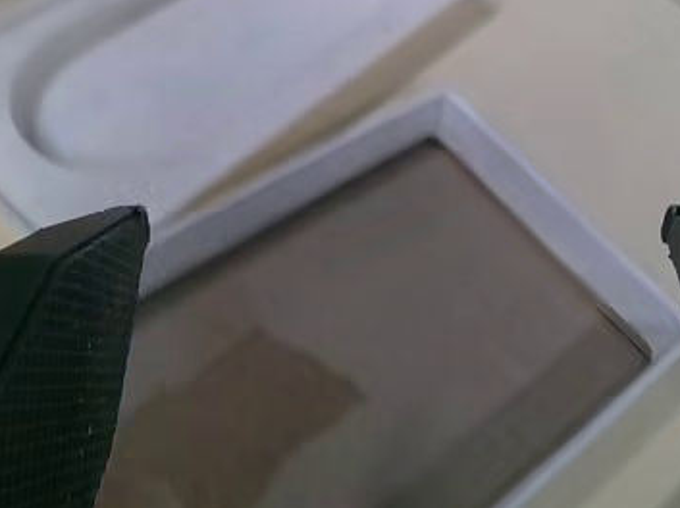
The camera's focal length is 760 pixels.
The z-distance from the camera to pixel 97,381 is 8 centimetres.
Comparing pixel 43,381 with pixel 368,364, the object at greater depth is pixel 368,364.
From the lens, pixel 347,208 is about 22 centimetres away.
Looking through the camera, pixel 168,229 is about 21 centimetres away.
